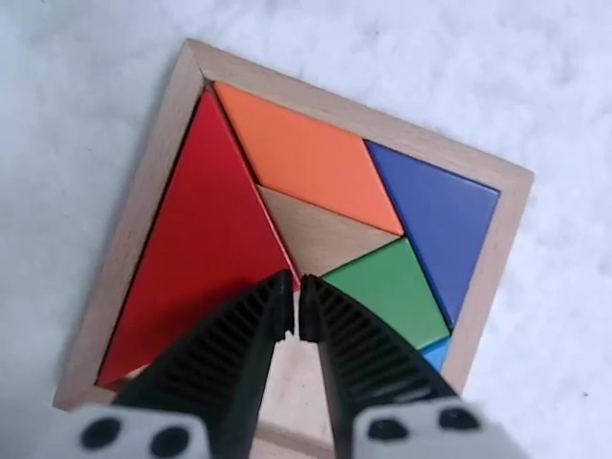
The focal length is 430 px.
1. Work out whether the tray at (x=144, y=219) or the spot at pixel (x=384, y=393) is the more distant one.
tray at (x=144, y=219)
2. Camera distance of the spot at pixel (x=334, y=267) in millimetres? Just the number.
136
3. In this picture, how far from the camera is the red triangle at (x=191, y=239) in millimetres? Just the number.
134
